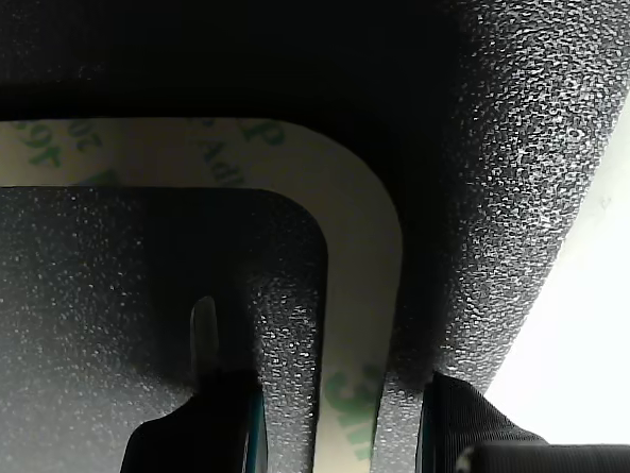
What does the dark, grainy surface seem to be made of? Textured black plastic
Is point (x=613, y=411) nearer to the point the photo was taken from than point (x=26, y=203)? no
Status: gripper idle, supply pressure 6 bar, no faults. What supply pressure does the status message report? The reported supply pressure is 6 bar.
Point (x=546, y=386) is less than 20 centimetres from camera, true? yes
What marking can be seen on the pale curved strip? It has faint green printed lettering on it.
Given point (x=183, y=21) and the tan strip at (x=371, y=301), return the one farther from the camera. the tan strip at (x=371, y=301)
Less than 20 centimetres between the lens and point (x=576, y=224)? yes
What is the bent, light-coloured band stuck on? A dark, speckled surface
